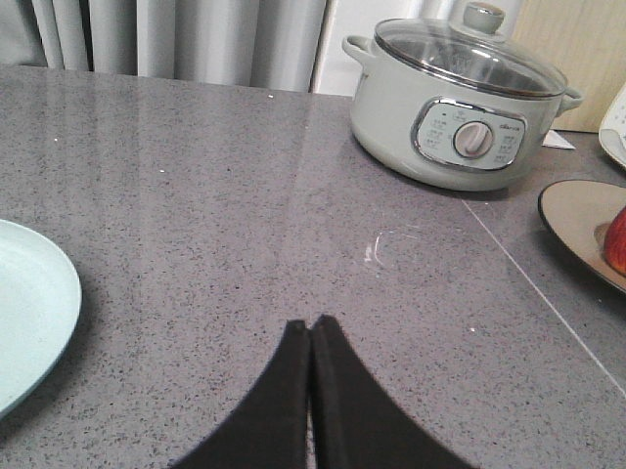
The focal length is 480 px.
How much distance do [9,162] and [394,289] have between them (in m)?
0.387

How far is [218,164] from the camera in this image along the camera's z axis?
1.778 feet

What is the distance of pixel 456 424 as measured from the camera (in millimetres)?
334

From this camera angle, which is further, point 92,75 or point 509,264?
point 92,75

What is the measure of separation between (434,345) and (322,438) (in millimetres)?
326

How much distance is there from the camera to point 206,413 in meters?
0.301

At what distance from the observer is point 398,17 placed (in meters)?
0.730

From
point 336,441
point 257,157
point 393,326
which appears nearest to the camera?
point 336,441

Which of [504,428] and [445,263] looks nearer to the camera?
[504,428]

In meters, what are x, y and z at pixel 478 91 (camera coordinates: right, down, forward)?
(0.172, -0.141, 0.510)

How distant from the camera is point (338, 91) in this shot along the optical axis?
2.564 ft

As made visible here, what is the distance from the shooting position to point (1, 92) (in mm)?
569

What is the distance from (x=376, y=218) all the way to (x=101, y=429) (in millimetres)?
330

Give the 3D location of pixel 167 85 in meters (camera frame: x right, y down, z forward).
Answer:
(-0.210, -0.195, 0.679)

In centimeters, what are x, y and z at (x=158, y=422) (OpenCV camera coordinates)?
(-9.5, 12.0, 29.1)

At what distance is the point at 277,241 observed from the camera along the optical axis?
0.453 metres

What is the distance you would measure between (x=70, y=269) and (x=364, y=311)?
0.745ft

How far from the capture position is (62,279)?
1.126 ft

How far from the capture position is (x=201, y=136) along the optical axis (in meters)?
0.585

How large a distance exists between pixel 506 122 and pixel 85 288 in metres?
0.442

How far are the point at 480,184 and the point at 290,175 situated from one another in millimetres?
231

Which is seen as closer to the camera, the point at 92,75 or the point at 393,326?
the point at 393,326

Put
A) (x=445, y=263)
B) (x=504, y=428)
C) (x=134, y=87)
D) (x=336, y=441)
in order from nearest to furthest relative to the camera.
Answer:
(x=336, y=441)
(x=504, y=428)
(x=445, y=263)
(x=134, y=87)
